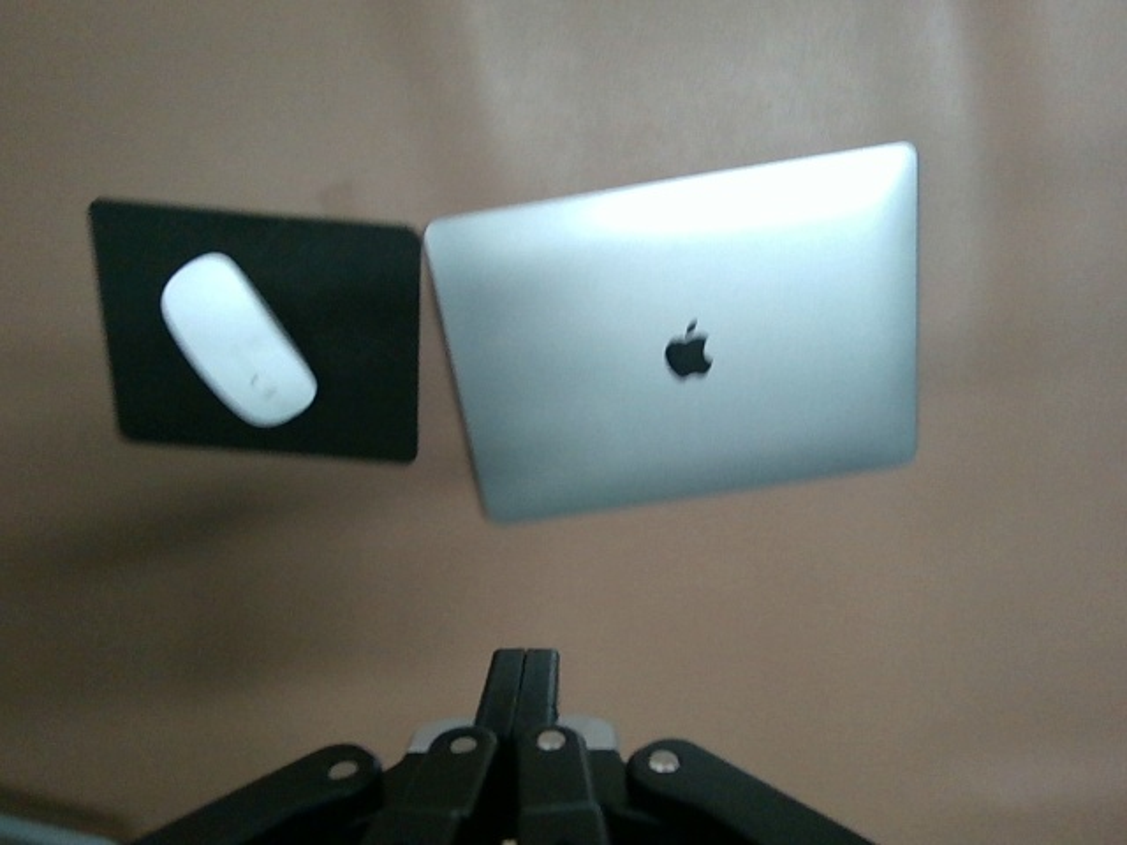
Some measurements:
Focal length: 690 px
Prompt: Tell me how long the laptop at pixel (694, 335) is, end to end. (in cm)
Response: 30.3 cm

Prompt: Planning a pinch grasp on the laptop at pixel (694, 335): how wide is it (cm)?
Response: 20.9 cm

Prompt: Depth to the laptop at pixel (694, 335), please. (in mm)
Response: 444 mm

